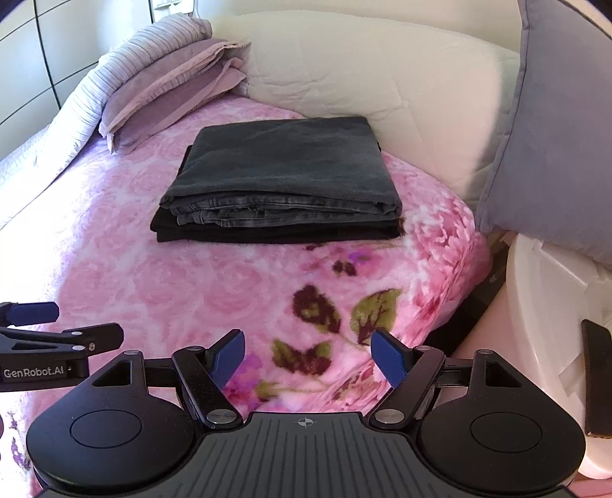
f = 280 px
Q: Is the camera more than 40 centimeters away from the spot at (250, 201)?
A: No.
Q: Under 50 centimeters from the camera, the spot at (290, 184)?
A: Yes.
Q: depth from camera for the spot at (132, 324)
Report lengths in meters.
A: That's 0.297 meters.
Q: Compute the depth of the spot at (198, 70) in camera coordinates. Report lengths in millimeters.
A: Approximately 629 millimeters.
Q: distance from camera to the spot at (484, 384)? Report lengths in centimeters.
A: 6.2 centimeters from the camera.
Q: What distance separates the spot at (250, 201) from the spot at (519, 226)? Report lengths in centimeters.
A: It's about 38.6 centimeters.
